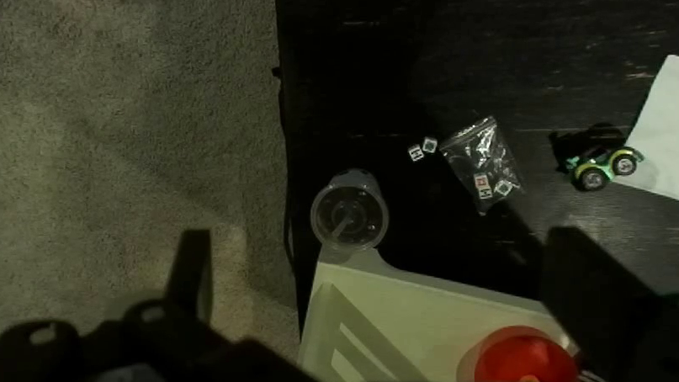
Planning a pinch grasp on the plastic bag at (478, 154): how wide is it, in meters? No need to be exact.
0.07 meters
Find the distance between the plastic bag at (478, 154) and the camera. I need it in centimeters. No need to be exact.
81 centimeters
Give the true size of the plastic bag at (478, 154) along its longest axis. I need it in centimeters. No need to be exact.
11 centimeters
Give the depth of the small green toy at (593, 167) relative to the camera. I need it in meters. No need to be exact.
0.74 meters
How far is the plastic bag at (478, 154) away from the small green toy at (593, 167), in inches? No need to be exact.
5 inches
